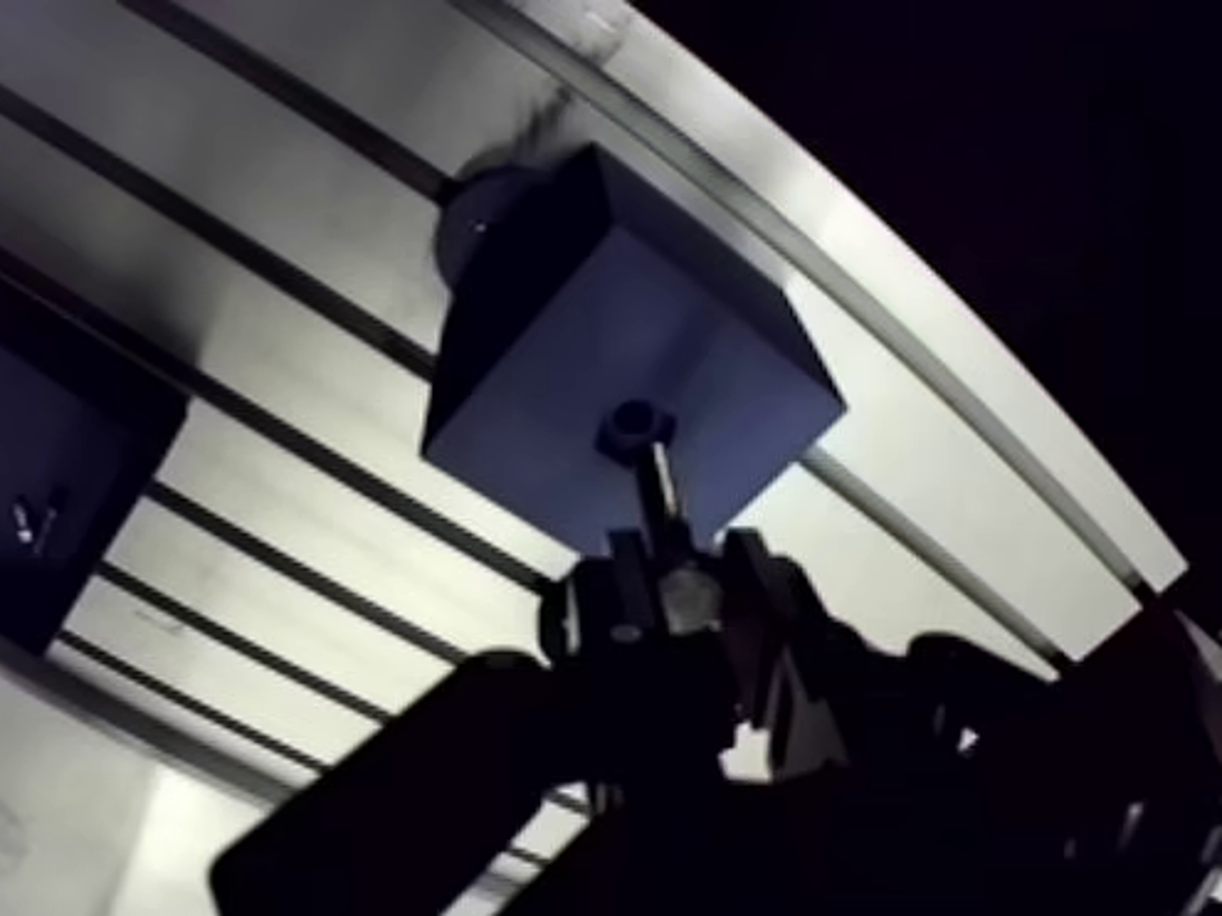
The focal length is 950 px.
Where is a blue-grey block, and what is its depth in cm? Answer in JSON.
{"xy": [611, 314], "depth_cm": 20.6}
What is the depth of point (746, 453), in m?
0.226
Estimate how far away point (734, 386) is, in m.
0.216
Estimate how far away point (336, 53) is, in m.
0.237
